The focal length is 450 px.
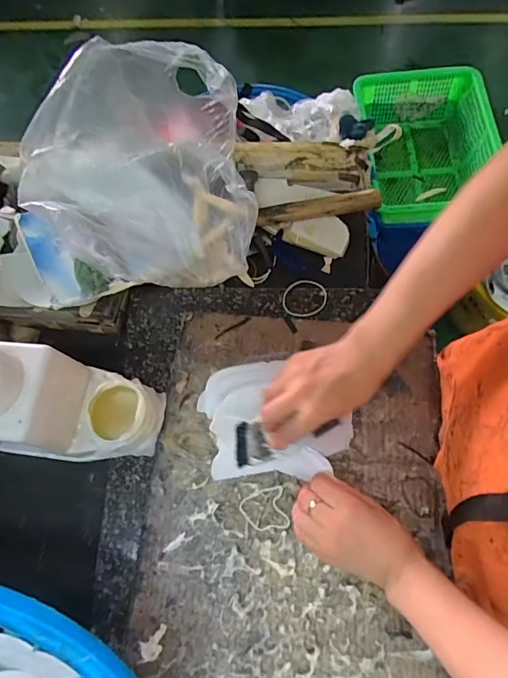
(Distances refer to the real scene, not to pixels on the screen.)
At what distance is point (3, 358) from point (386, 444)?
1.385ft

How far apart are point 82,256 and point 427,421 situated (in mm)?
449

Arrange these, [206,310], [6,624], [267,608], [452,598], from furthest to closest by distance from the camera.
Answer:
[206,310], [267,608], [452,598], [6,624]

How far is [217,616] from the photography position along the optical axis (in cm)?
46.0

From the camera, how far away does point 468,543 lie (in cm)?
41.1

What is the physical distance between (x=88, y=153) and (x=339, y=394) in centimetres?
40.2

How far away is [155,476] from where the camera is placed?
1.689 feet

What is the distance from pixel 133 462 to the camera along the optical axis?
52.8cm

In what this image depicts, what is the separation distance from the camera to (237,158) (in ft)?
2.046

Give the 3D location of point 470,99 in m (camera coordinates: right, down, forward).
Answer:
(0.498, -0.550, 1.026)

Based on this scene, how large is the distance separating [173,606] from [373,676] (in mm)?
209

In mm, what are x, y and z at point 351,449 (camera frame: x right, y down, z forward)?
(113, 129, 519)

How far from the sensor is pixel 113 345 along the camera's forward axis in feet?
1.978

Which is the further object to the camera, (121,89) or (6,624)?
(121,89)

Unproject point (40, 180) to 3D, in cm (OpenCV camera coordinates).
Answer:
(-25.1, -18.6, 52.5)

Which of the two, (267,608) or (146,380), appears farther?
(146,380)

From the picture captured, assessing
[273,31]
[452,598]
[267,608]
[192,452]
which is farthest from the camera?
[273,31]

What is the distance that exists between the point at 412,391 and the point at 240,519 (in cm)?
25.2

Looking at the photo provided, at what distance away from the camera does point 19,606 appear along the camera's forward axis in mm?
346

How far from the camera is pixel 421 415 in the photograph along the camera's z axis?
538mm

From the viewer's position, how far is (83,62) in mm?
471

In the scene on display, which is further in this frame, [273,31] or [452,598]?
[273,31]

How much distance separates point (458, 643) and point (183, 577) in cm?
26.8
